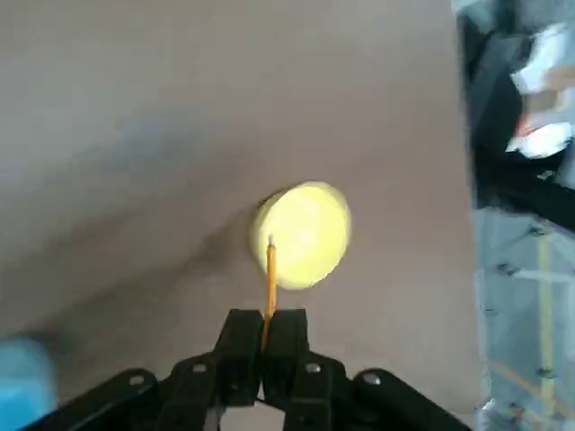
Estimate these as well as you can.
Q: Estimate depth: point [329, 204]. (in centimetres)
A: The distance from the camera to point [329, 204] is 41.6 cm.
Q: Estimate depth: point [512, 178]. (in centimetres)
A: The distance from the camera to point [512, 178] is 91.6 cm.
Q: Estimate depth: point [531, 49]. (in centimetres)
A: The distance from the camera to point [531, 49] is 189.4 cm.
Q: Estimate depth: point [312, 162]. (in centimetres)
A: The distance from the camera to point [312, 162] is 43.6 cm.
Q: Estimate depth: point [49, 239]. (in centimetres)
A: The distance from the camera to point [49, 239] is 30.2 cm.
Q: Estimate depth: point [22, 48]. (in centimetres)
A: The distance from the camera to point [22, 48] is 27.2 cm.
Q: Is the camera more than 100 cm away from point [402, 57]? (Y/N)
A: N
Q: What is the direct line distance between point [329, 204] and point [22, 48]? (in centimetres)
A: Between point [329, 204] and point [22, 48], the distance is 31.7 cm.
